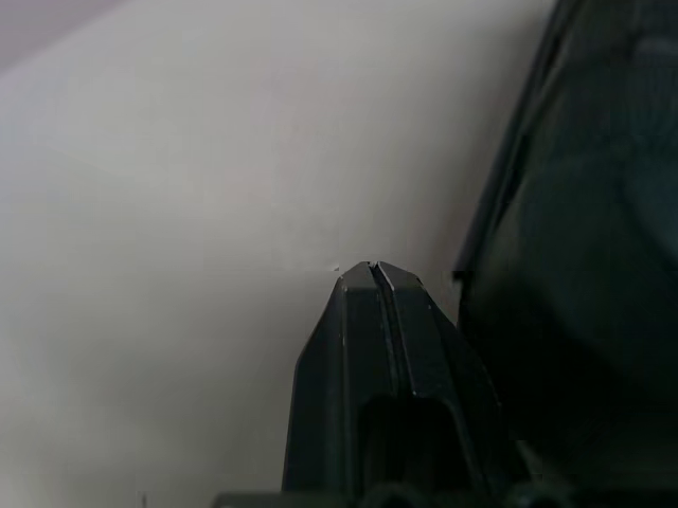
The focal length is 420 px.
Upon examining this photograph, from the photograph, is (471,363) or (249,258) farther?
(249,258)

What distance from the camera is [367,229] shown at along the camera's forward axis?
12.1cm

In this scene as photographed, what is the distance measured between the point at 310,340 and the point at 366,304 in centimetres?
1.1

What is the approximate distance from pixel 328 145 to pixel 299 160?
0.038ft

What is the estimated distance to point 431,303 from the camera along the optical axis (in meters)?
0.074

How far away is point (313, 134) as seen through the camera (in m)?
0.144

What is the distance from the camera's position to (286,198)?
0.129m

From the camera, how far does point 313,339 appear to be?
0.229 ft

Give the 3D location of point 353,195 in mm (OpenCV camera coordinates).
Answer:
(5, -19, 129)

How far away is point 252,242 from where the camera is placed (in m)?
0.120

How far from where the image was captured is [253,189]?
13.1 cm

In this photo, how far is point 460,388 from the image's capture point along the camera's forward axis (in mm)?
60

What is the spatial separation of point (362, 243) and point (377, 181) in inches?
0.94

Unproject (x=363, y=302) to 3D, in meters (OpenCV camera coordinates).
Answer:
(0.004, 0.008, 0.069)

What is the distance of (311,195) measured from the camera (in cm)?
12.9

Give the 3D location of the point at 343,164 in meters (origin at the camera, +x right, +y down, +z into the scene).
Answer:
(0.002, -0.030, 0.136)

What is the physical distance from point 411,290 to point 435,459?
1.10 inches

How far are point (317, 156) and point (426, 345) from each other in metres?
0.090

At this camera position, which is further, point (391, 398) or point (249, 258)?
point (249, 258)
